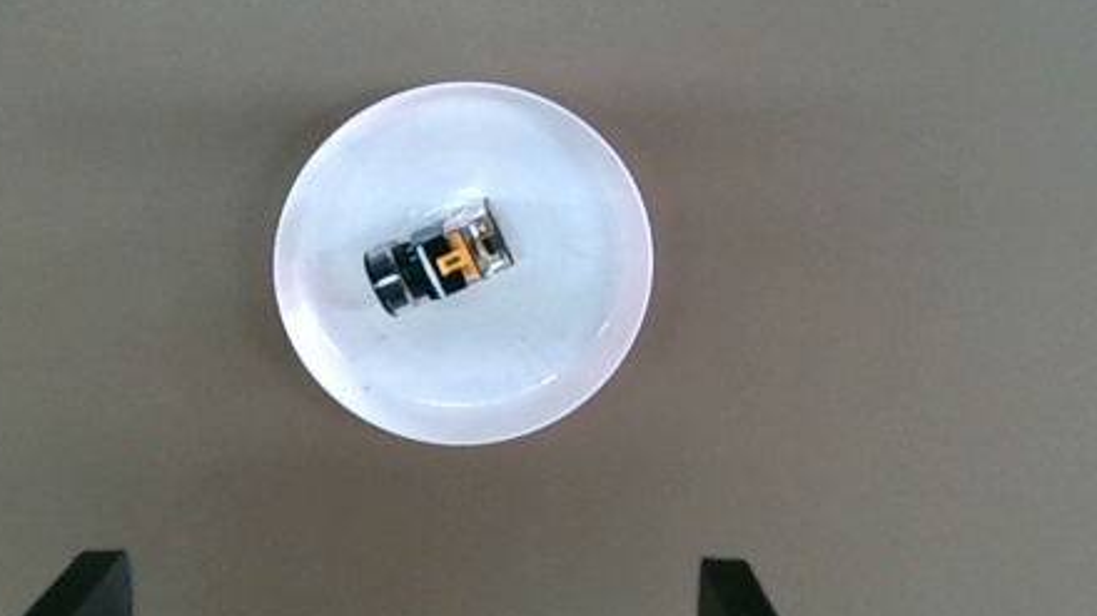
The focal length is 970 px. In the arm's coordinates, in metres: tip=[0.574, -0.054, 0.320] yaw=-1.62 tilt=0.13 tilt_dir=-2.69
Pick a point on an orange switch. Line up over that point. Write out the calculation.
Orange switch: at (445, 263)
Spot straight below the gripper: (417, 205)
Offset right in the image ≈ 0.013 m
Offset up in the image ≈ -0.021 m
Image right, in the arm's axes = (cos(yaw), sin(yaw)) = (cos(-1.62), sin(-1.62)) = (-0.049, -0.999)
Image up, in the arm's axes = (-sin(yaw), cos(yaw)) = (0.999, -0.049)
Move = offset right * image right + offset up * image up = 0.013 * (-0.049, -0.999) + (-0.021) * (0.999, -0.049) = (-0.022, -0.012) m
Goal = tip + move = (0.574, -0.054) + (-0.022, -0.012) = (0.552, -0.066) m
Distance to move = sqrt((-0.022)^2 + (-0.012)^2) = 0.025 m
Already lined up (within 0.02 m)? 0.025 >= 0.02, so no
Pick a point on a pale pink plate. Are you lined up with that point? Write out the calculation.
Pale pink plate: at (532, 377)
Spot straight below the gripper: (417, 205)
Offset right in the image ≈ 0.058 m
Offset up in the image ≈ -0.093 m
Image right, in the arm's axes = (cos(yaw), sin(yaw)) = (cos(-1.62), sin(-1.62)) = (-0.049, -0.999)
Image up, in the arm's axes = (-sin(yaw), cos(yaw)) = (0.999, -0.049)
Move = offset right * image right + offset up * image up = 0.058 * (-0.049, -0.999) + (-0.093) * (0.999, -0.049) = (-0.096, -0.053) m
Goal = tip + move = (0.574, -0.054) + (-0.096, -0.053) = (0.478, -0.107) m
Distance to move = sqrt((-0.096)^2 + (-0.053)^2) = 0.110 m
Lined up (within 0.02 m)? 0.110 >= 0.02, so no
